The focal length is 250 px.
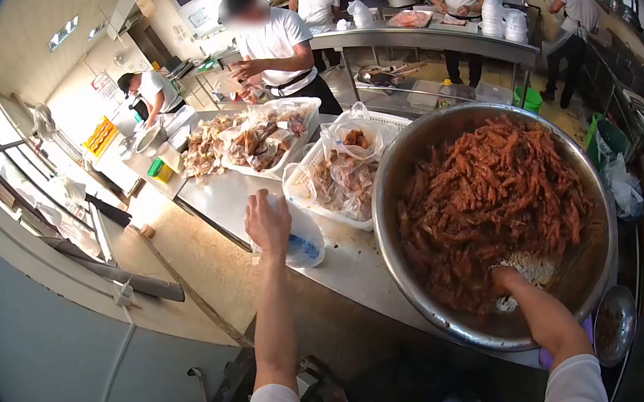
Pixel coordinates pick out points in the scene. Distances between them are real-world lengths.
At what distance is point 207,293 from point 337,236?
1627 millimetres

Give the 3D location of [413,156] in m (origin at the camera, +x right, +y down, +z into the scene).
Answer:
(0.263, -0.128, 0.678)

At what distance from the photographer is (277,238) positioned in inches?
18.74

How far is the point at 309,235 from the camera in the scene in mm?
615

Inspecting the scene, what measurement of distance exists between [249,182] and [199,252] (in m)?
1.42

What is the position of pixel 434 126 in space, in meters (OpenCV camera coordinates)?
(0.334, -0.224, 0.663)

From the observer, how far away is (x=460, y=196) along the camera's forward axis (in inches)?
22.60

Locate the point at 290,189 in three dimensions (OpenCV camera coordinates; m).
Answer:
(-0.096, -0.034, 0.765)

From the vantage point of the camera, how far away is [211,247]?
207.8 centimetres

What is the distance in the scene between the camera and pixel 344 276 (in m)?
0.71

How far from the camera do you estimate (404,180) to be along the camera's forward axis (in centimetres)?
65.8

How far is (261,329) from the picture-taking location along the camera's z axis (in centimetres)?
40.0

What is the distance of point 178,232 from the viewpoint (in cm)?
237.5

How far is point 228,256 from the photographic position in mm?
1963

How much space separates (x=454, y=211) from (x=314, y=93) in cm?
104.3
